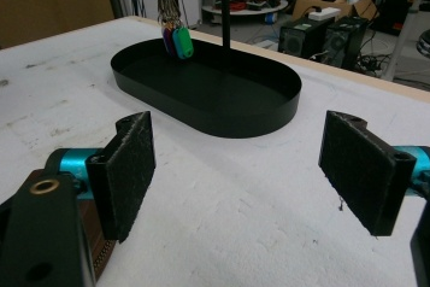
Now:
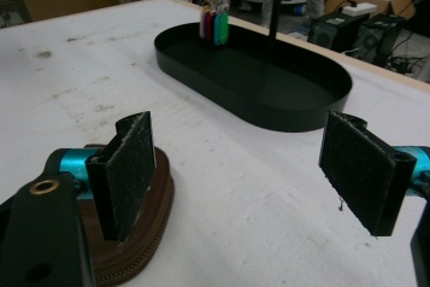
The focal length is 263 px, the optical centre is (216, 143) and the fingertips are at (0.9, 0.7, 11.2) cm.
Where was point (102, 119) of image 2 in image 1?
[57, 143]
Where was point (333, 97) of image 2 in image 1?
[286, 99]
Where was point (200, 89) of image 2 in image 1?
[157, 104]
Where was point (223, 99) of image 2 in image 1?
[180, 112]
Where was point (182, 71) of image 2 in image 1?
[140, 88]
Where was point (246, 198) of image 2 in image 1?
[197, 208]
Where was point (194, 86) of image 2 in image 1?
[152, 101]
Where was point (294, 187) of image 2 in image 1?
[246, 191]
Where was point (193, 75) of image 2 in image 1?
[148, 91]
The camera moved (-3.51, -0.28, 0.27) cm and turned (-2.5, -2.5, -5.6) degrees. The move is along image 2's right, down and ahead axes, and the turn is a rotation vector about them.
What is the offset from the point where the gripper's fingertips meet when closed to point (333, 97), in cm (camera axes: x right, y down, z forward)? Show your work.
Match in image 1: (286, 99)
Lens distortion: small
With the camera's turn undone = (286, 99) rotated by (2.5, 2.5, 5.6) degrees = (304, 94)
Shift in x = 304 - 333 = -29 px
Pixels from centre = 304 - 216 = 88 px
Depth = (focal length × move right - pixels from centre × move ahead) / shift = (263 × (-3.51) - 88 × 0.27) / (-29) = (-923.13 - 23.76) / (-29) = -946.89 / (-29) = 32.7 cm
Right of the camera = (x - centre x) × depth / focal length = (333 - 216) × 32.7 / 263 = 14.5 cm
Down from the camera = (y - centre y) × depth / focal length = (97 - 143) × 32.7 / 263 = -5.7 cm
Offset = (right, down, depth) - fingertips = (14.5, -5.7, 32.7) - (0.9, 0.7, 11.2) = (13.6, -6.4, 21.5) cm
Between the fingers? no
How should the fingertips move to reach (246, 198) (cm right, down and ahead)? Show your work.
Match in image 1: (197, 208)
Lens distortion: small
With the camera's turn undone = (197, 208) rotated by (2.5, 2.5, 5.6) degrees = (203, 194)
Shift in x = 203 - 246 = -43 px
Pixels from centre = 203 - 216 = -13 px
Depth = (focal length × move right - pixels from centre × move ahead) / shift = (263 × (-3.51) - (-13) × 0.27) / (-43) = (-923.13 - (-3.51)) / (-43) = -919.62 / (-43) = 21.4 cm
Right of the camera = (x - centre x) × depth / focal length = (246 - 216) × 21.4 / 263 = 2.4 cm
Down from the camera = (y - centre y) × depth / focal length = (198 - 143) × 21.4 / 263 = 4.5 cm
Offset = (right, down, depth) - fingertips = (2.4, 4.5, 21.4) - (0.9, 0.7, 11.2) = (1.5, 3.8, 10.2) cm
Between the fingers? no
